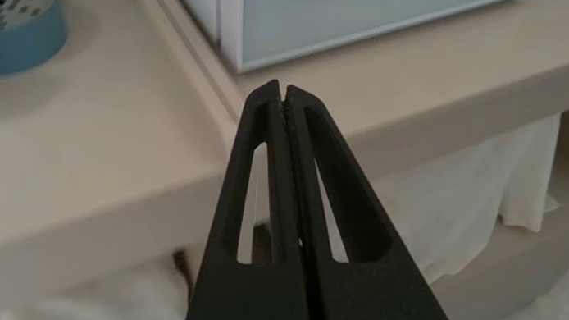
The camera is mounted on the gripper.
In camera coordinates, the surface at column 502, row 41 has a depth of 574 millimeters.
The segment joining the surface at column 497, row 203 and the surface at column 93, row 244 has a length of 747 millimeters.
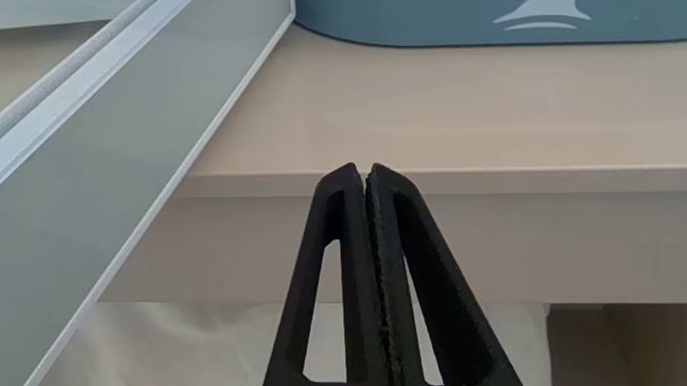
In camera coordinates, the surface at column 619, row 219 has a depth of 330 millimeters.
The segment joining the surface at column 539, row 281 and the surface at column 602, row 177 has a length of 78 millimeters.
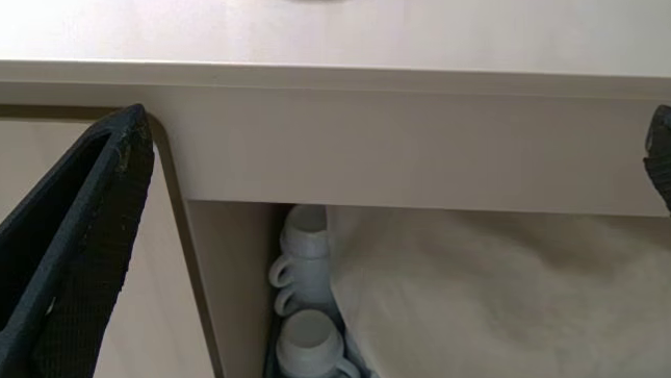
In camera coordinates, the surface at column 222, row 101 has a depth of 371 millimeters.
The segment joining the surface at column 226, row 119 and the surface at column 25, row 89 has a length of 112 millimeters.
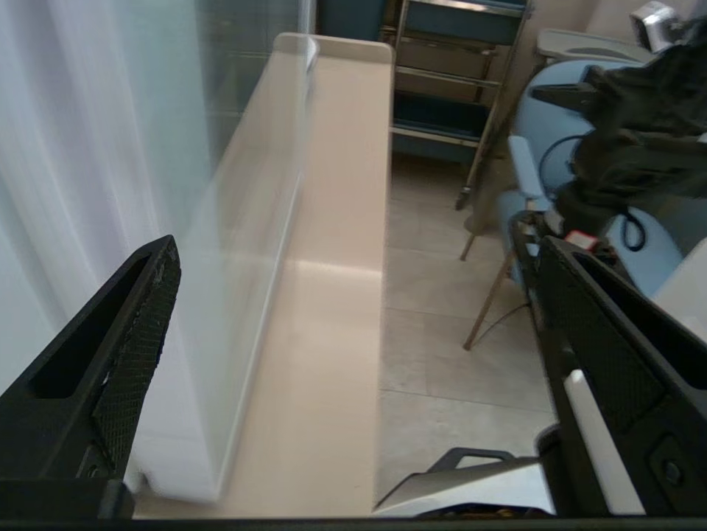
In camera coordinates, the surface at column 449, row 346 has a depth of 1704 millimeters.
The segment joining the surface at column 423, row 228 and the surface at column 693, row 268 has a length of 1770 millimeters.
